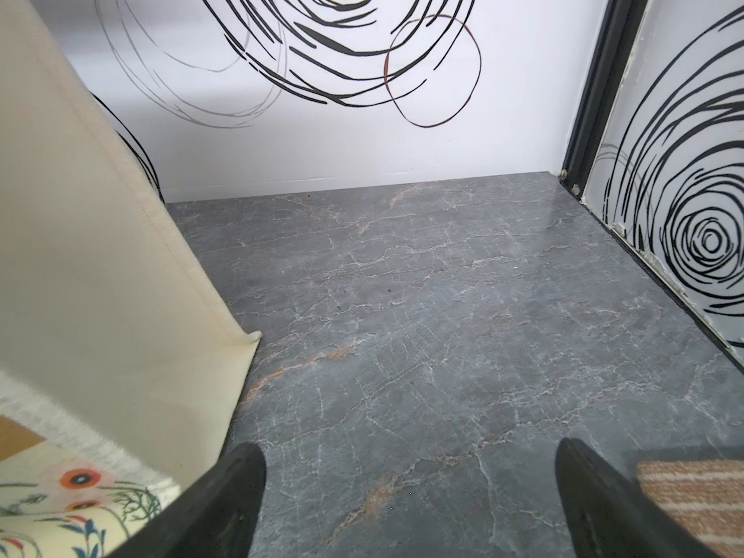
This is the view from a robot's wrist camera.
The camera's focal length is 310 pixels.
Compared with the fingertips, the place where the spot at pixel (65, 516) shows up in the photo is lower.
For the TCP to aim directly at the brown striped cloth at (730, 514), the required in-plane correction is 14.9 cm to the right and 6.9 cm down.
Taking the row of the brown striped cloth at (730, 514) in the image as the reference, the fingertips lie above it.
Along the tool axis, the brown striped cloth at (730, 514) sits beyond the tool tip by 2.3 cm.
